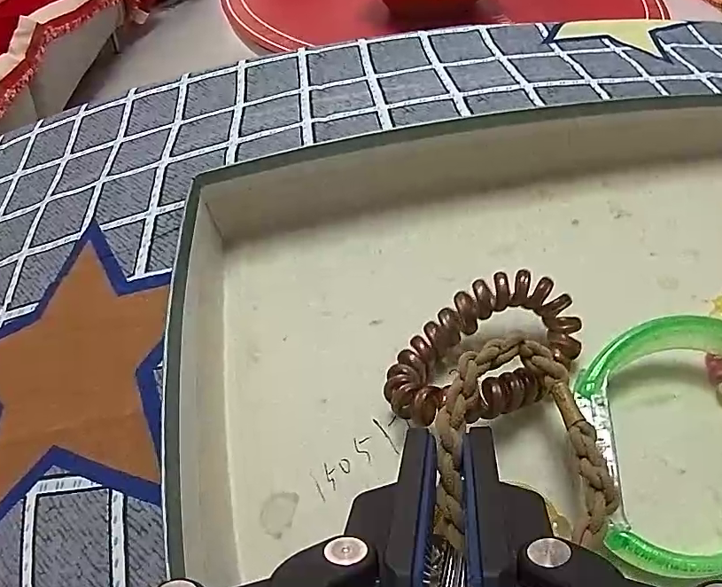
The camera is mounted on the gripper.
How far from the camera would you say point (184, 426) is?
0.14 metres

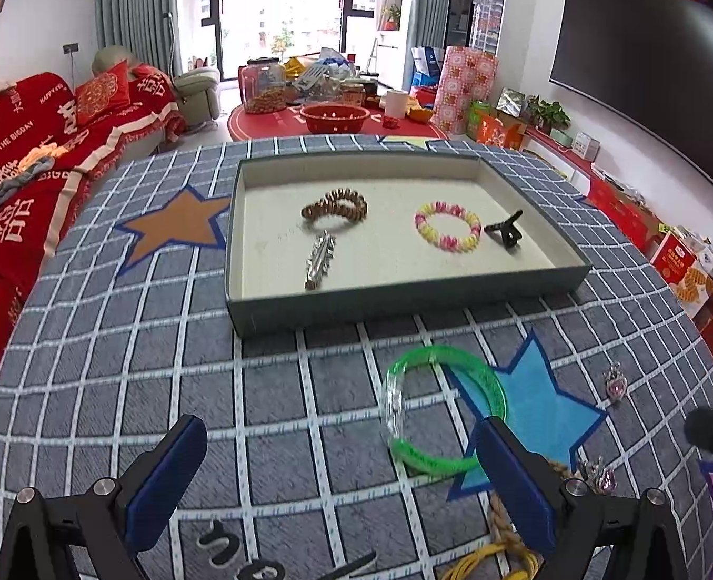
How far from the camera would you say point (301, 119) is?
0.93 metres

